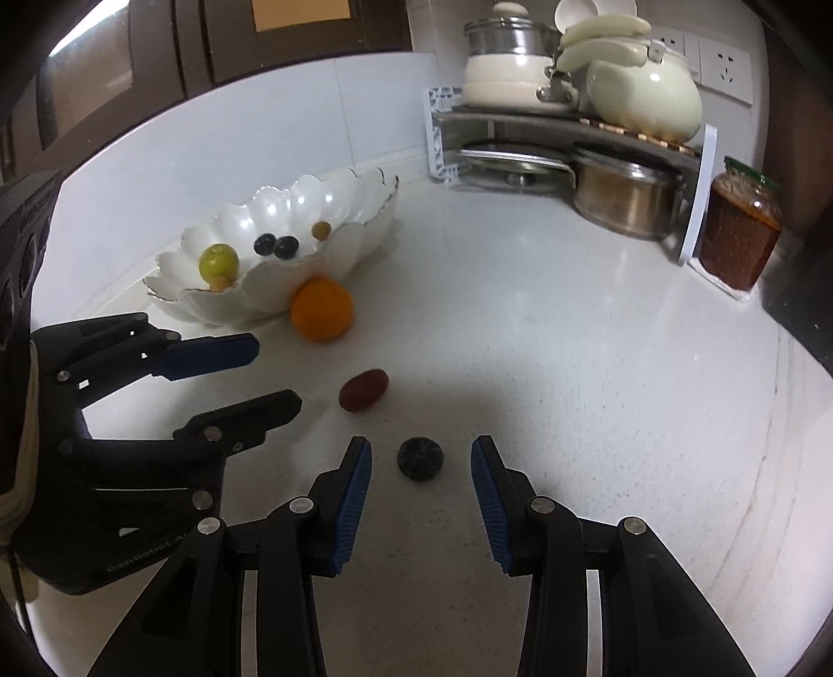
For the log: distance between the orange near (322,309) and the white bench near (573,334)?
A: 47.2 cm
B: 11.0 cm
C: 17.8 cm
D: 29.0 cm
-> C
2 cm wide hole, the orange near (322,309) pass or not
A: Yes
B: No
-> B
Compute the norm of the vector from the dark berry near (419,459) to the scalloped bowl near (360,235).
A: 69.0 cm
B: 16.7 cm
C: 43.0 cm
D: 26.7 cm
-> B
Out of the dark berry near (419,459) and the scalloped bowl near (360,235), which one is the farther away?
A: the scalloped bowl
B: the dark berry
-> A
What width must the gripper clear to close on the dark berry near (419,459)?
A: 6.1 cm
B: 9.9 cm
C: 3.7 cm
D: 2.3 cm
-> D
